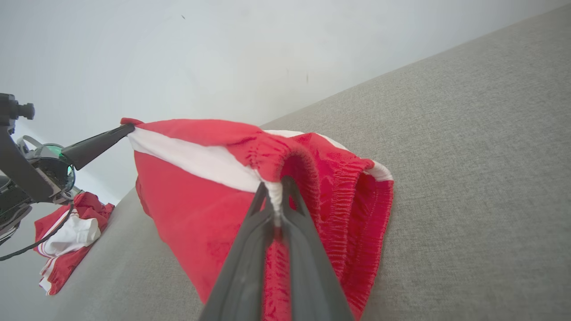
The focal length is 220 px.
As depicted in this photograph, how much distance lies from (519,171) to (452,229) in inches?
2.38

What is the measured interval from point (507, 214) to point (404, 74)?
0.821 feet

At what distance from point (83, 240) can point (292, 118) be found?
481 millimetres

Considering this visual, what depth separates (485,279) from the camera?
0.363ft

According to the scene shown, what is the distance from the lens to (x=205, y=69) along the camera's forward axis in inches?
21.89

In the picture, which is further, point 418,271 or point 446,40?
point 446,40

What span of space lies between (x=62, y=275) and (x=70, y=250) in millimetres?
47

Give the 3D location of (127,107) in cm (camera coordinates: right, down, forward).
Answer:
(-51.5, -22.5, 69.3)

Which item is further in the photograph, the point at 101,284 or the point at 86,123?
the point at 86,123

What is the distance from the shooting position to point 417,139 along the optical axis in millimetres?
196

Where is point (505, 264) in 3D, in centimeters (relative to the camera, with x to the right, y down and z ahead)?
(11.6, 4.6, 11.1)

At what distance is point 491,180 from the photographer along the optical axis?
0.462 ft

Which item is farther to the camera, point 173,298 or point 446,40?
point 446,40

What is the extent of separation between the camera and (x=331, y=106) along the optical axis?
1.096 feet

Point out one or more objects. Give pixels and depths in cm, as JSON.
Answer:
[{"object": "red-white cloth", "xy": [67, 240], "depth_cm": 41.1}]

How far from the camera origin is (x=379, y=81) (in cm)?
32.6

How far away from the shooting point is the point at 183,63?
0.559 meters

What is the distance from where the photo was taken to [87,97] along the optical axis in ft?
2.310
